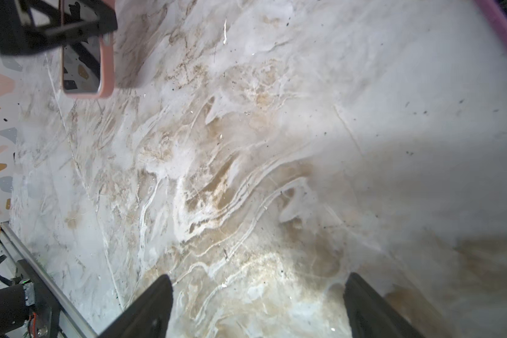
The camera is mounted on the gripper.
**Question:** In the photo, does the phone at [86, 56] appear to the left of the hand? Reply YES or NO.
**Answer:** YES

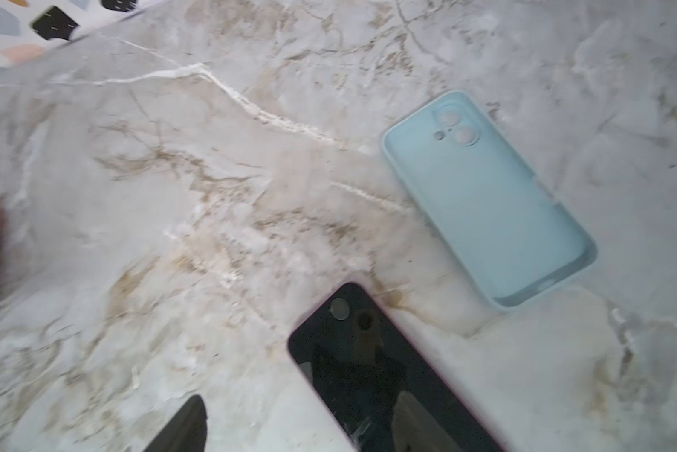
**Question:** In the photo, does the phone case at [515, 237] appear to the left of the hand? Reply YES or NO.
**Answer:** NO

